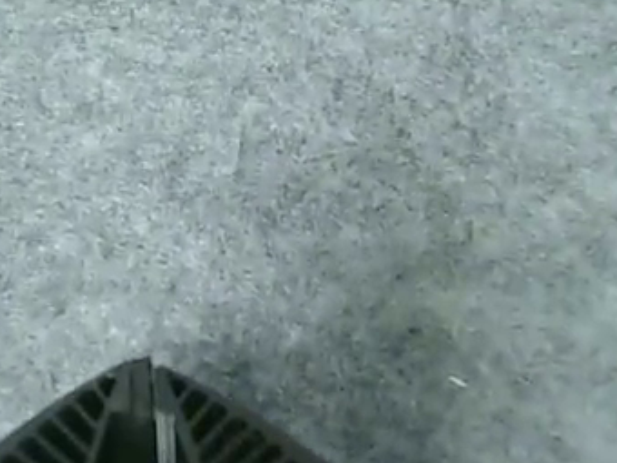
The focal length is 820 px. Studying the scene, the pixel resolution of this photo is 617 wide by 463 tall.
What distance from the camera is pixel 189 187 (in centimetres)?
18.8

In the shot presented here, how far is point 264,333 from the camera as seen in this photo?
7.04 inches

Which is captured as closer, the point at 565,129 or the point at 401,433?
the point at 401,433

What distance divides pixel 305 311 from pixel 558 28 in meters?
0.110

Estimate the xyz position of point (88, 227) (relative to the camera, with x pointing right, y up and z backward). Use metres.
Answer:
(-0.049, 0.001, -0.179)

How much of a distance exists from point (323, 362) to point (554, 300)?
57mm

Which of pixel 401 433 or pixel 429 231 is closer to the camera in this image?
pixel 401 433

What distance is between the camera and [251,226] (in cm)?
18.8

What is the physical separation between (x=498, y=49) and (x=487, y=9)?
0.042 ft

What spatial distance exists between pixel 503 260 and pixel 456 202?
0.057ft

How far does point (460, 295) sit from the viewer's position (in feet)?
0.633

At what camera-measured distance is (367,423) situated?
0.176 meters

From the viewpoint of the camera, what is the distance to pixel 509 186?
0.681 ft

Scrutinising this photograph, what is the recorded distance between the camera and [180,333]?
0.174 m

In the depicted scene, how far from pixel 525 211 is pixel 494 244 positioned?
13 mm

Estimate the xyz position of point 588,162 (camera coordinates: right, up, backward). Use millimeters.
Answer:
(69, 17, -216)

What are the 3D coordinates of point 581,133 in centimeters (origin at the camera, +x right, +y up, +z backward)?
(6.8, 2.5, -21.9)

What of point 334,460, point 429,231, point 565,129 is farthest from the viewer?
point 565,129

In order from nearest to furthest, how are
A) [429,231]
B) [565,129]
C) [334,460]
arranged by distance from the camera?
[334,460]
[429,231]
[565,129]

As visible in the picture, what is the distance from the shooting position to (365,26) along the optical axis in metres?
0.218

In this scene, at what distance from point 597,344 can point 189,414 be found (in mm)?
112

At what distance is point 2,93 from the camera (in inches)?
7.36

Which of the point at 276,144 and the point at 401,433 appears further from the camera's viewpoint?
the point at 276,144
